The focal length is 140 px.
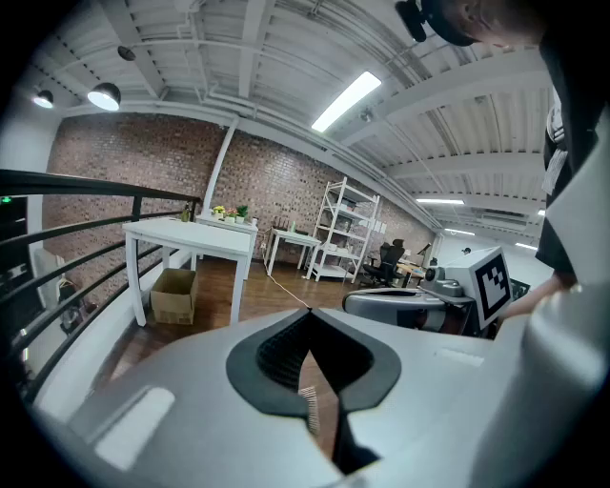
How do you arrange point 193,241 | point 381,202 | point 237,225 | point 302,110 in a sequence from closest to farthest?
point 193,241, point 237,225, point 302,110, point 381,202

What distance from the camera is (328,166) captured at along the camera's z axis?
109.68 inches

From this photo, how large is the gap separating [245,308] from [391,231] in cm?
429.9

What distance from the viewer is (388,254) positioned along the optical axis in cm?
274.4

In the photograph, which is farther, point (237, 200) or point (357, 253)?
point (357, 253)

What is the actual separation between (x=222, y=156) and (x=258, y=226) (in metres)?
1.317

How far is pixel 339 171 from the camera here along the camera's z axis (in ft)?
9.539

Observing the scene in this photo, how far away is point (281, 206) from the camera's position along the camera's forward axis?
259.3cm

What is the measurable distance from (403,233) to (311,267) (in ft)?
12.269

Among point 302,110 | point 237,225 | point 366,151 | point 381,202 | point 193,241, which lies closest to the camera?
point 193,241

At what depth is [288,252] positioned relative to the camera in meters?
2.862

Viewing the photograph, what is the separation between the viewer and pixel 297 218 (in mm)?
2770

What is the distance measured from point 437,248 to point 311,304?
22.325ft

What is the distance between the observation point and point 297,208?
2.727 m

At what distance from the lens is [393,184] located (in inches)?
123.23

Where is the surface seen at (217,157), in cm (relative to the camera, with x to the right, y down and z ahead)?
(-141.1, -134.2, 189.1)

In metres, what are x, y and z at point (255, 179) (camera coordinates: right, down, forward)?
(-0.876, -1.082, 2.311)

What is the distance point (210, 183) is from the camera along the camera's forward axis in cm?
191.8

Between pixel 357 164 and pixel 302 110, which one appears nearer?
pixel 302 110

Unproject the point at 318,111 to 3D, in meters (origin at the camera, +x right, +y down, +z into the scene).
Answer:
(0.206, -2.170, 1.917)

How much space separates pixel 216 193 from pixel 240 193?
401 millimetres

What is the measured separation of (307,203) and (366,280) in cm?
230.2
